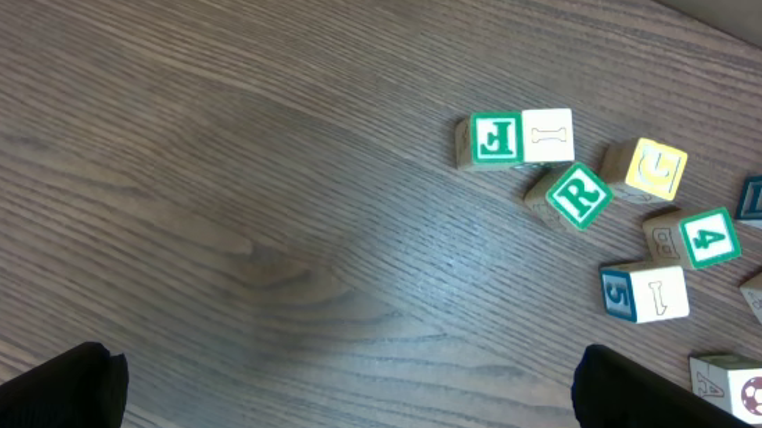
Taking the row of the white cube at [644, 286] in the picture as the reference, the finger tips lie below it.
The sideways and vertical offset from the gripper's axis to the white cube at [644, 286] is 17.7 cm right and 7.8 cm down.
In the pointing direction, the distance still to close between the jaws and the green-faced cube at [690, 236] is 15.1 cm.
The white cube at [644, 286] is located 23.7 cm from the end effector's fingertips.
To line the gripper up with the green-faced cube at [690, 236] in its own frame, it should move 20.4 cm right and 5.3 cm down.
